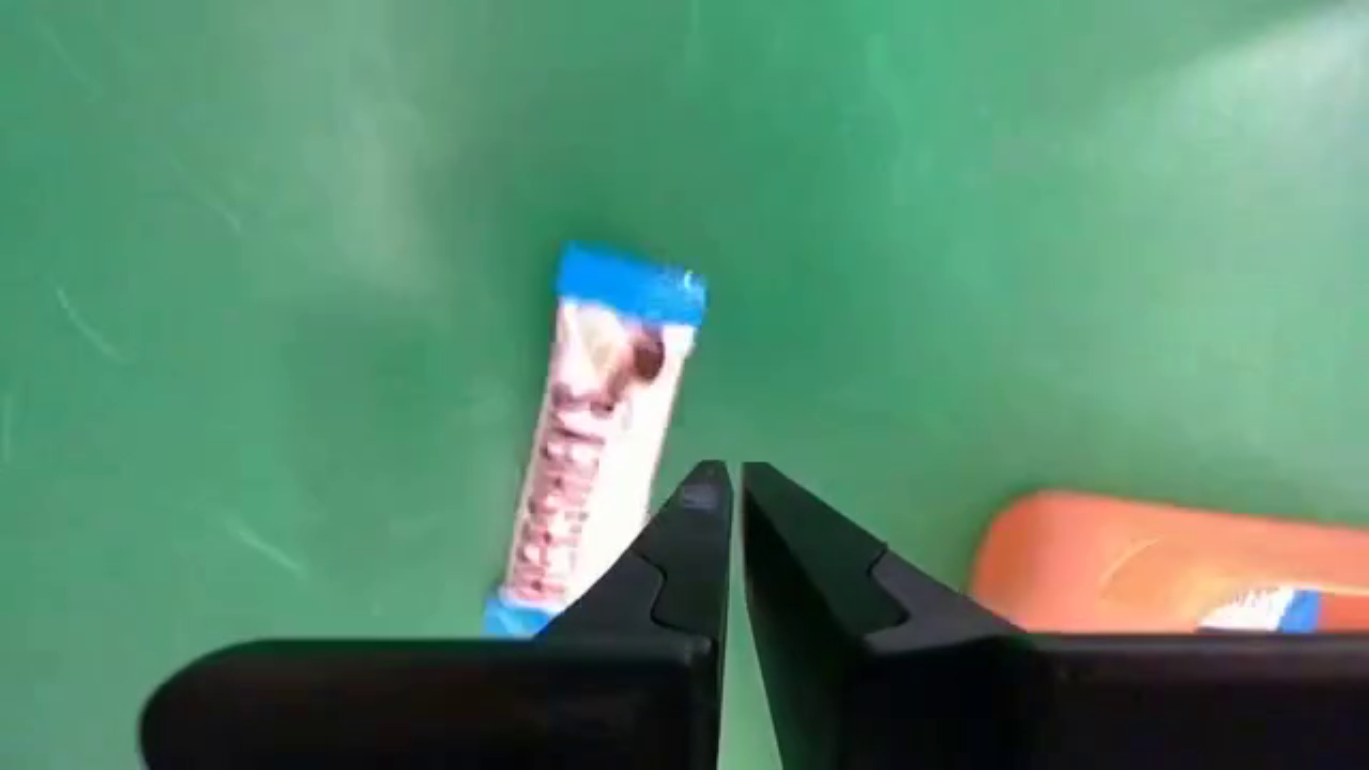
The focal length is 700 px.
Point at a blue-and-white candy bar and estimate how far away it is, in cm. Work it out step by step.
Location: (589, 448)
Edges: (533, 438), (657, 464)
Size in pixels = √((657 - 533)² + (464 - 438)²) = 127 px
Actual size ≈ 2.7 cm
Distance from the camera = focal length × actual size / size in pixels = 700 × 2.7 / 127 = 14.9 cm
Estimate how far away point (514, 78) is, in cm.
14.4
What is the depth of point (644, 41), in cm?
14.6
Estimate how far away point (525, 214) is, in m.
0.15
